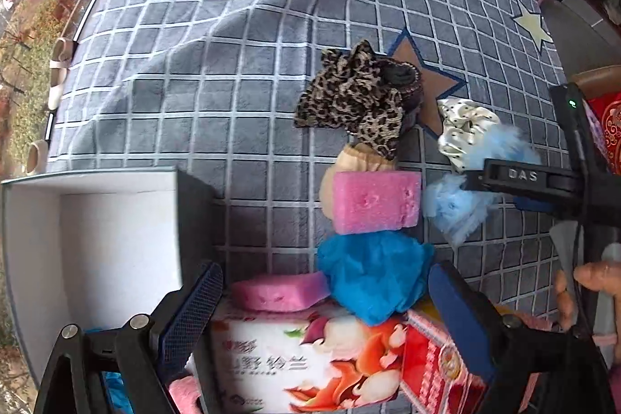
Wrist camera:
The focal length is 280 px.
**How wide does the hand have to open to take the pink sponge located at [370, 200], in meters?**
Around 0.046 m.

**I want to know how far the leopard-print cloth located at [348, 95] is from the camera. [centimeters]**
Around 21.1 cm.

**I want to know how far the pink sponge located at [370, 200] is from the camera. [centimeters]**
Around 20.9 cm.

